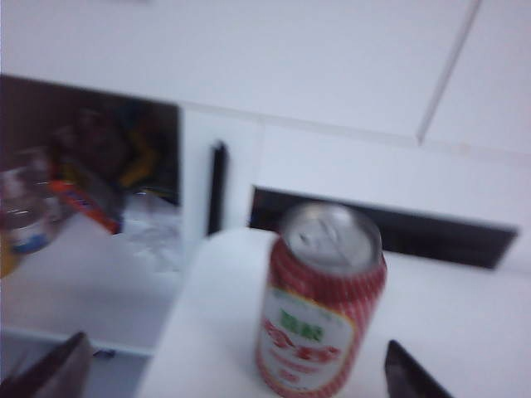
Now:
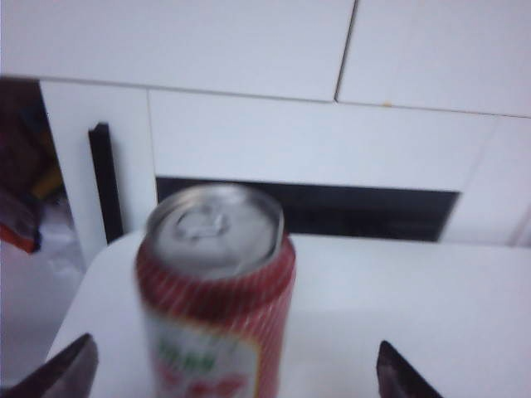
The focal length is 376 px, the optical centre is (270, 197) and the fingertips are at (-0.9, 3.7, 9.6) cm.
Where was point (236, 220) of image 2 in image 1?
[345, 235]
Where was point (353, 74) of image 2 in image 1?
[438, 117]
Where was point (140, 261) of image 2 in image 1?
[275, 252]
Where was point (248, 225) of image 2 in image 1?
[354, 241]
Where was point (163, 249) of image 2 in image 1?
[293, 246]
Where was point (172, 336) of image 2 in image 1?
[292, 310]
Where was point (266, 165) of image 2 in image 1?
[348, 188]
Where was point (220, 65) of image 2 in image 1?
[324, 102]
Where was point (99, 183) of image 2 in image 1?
[213, 188]
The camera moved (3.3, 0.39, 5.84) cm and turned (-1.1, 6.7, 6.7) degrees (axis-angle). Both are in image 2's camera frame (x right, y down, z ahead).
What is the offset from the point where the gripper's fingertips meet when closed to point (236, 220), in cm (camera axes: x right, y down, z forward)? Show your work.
In image 1: (345, 235)
Lens distortion: small
Corrected for the turn = (345, 235) rotated by (1.1, -6.7, -6.7) degrees = (304, 221)
Shift in x = 304 − 236 = 68 px
Pixels from centre = 304 − 270 = 34 px
Depth = (focal length × move right − pixels from centre × move ahead) ÷ shift = (376 × 3.3 − 34 × 5.84) ÷ 68 = (1240.8 − 198.56) ÷ 68 = 1042.24 ÷ 68 = 15.3 cm
Right of the camera = (x − centre x) × depth ÷ focal length = (236 − 270) × 15.3 ÷ 376 = -1.4 cm
Down from the camera = (y − centre y) × depth ÷ focal length = (220 − 197) × 15.3 ÷ 376 = 0.9 cm
From the fingertips = (right, down, depth) − fingertips = (-1.4, 0.9, 15.3) − (-0.9, 3.7, 9.6) = (-0.5, -2.8, 5.7) cm
Between the fingers? no
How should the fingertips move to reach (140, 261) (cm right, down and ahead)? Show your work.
In image 1: (275, 252)
Lens distortion: small
Corrected for the turn = (275, 252) rotated by (1.1, -6.7, -6.7) degrees = (237, 246)
Shift in x = 237 − 140 = 97 px
Pixels from centre = 237 − 270 = -33 px
Depth = (focal length × move right − pixels from centre × move ahead) ÷ shift = (376 × 3.3 − (-33) × 5.84) ÷ 97 = (1240.8 − (-192.72)) ÷ 97 = 1433.52 ÷ 97 = 14.8 cm
Right of the camera = (x − centre x) × depth ÷ focal length = (140 − 270) × 14.8 ÷ 376 = -5.1 cm
Down from the camera = (y − centre y) × depth ÷ focal length = (261 − 197) × 14.8 ÷ 376 = 2.5 cm
From the fingertips = (right, down, depth) − fingertips = (-5.1, 2.5, 14.8) − (-0.9, 3.7, 9.6) = (-4.2, -1.2, 5.2) cm
Between the fingers? no
